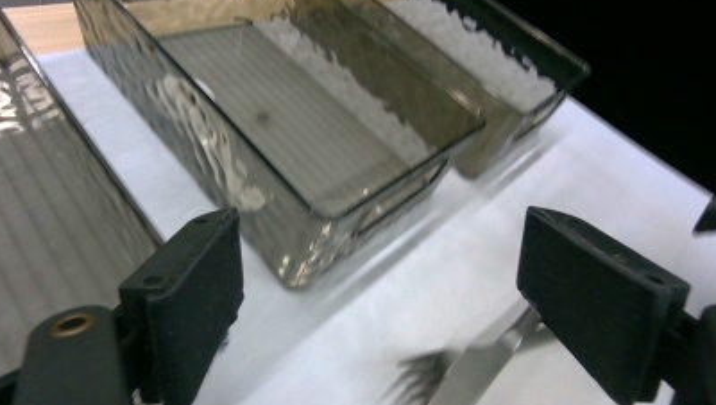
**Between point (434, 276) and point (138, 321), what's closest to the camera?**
point (138, 321)

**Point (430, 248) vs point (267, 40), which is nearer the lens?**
point (430, 248)

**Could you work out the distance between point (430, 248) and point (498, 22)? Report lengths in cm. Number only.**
27.3

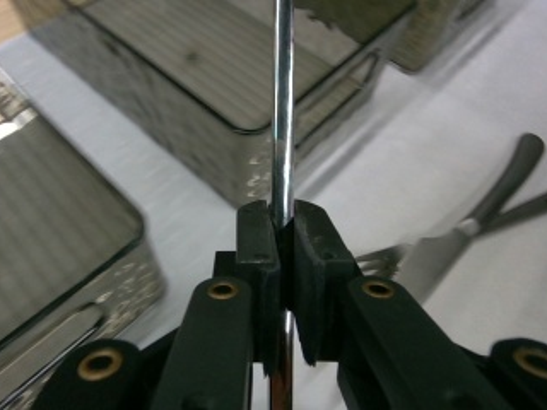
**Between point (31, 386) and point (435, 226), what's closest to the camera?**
point (31, 386)

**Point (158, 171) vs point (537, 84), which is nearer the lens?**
point (158, 171)

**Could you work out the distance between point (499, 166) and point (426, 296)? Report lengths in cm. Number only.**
11.7

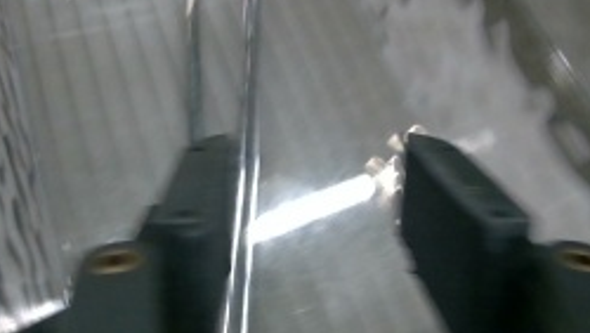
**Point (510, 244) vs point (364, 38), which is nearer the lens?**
point (510, 244)

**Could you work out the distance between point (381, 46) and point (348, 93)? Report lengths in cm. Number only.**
2.9

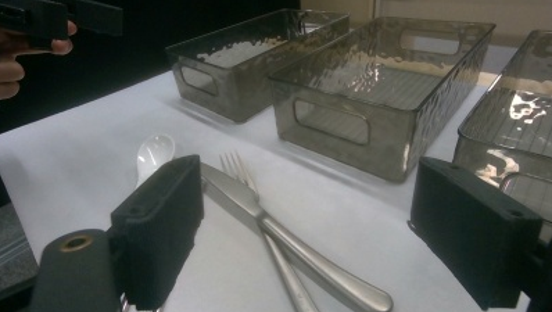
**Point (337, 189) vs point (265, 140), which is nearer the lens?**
point (337, 189)

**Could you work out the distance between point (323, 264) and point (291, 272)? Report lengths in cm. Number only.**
2.3

